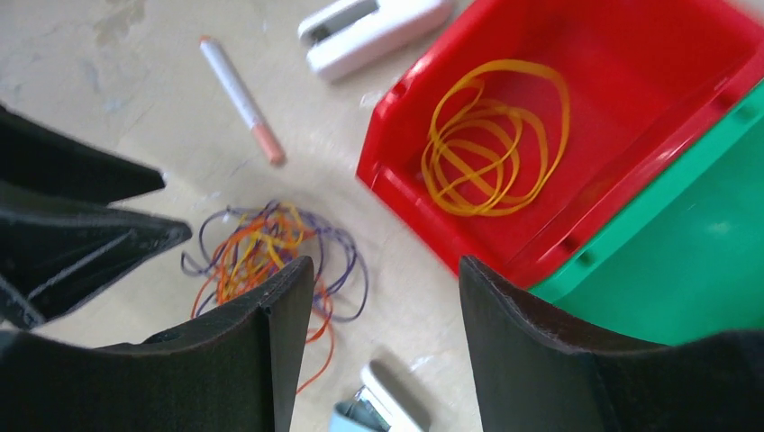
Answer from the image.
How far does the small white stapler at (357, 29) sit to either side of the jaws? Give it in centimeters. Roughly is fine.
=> Left by 2 cm
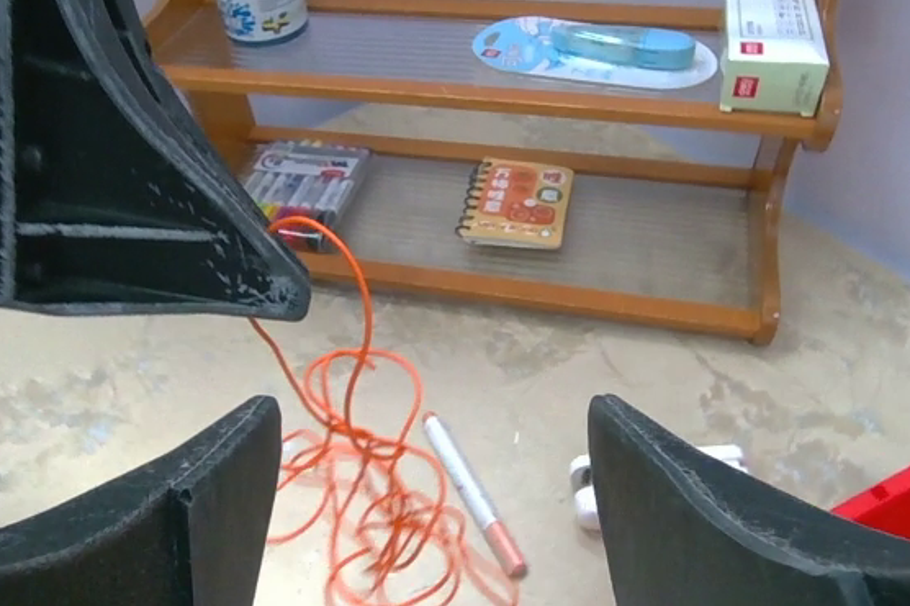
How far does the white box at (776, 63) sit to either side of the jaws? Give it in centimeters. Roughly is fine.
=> Right by 19 cm
